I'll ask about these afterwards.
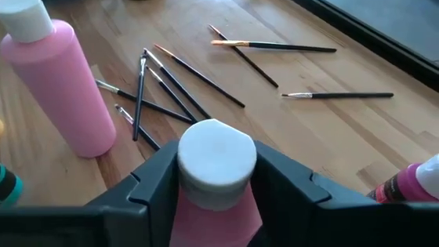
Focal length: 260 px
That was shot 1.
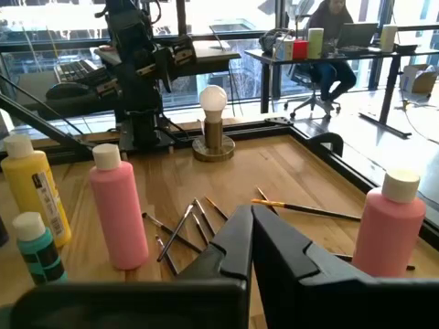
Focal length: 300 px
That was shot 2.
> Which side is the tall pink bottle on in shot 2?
left
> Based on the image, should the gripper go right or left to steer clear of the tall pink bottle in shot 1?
right
